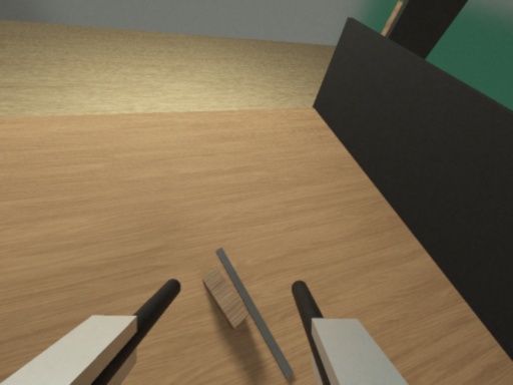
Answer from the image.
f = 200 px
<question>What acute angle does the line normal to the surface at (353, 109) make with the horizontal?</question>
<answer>about 0°</answer>
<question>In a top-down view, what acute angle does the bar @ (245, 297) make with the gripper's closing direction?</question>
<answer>about 55°</answer>
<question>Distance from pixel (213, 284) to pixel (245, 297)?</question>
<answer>about 0.084 metres</answer>
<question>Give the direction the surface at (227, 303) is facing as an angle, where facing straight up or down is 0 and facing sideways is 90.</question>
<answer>about 0°</answer>
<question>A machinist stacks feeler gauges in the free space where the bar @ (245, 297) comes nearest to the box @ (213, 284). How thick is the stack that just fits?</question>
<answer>about 0.010 metres</answer>
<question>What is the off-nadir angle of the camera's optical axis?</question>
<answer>about 38°</answer>
